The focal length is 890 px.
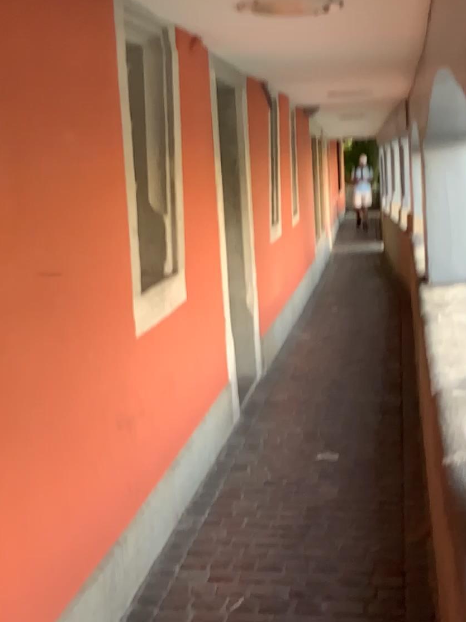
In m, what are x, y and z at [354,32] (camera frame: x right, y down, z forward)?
(0.56, -1.26, 4.10)

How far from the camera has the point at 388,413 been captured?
484 cm

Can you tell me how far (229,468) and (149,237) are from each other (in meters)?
1.28

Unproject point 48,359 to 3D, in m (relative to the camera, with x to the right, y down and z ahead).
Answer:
(-0.48, 0.13, 2.34)

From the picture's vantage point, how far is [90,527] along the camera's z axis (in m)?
2.58

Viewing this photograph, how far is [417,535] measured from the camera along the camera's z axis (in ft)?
10.5

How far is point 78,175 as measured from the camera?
2.61 m

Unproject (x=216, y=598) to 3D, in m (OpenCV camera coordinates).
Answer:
(-0.05, 0.93, 2.83)

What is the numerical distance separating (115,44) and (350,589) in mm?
1967

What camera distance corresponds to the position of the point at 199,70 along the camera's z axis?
14.0 ft

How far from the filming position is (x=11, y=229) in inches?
84.2

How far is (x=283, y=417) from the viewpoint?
15.9 feet

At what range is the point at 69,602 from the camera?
2.39 meters

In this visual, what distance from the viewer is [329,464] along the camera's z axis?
4.08 m
